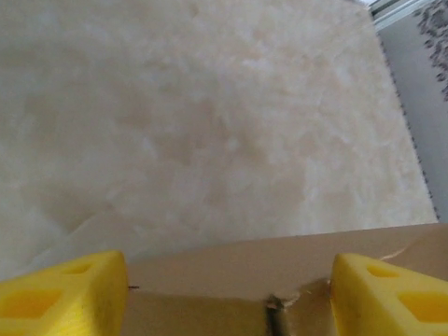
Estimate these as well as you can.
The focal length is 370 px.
Q1. What is the brown cardboard box seen at 244,299's position relative to the fingertips, in the tool frame? I need it in cm.
A1. 0.4 centimeters right, 0.1 centimeters down, 0.8 centimeters back

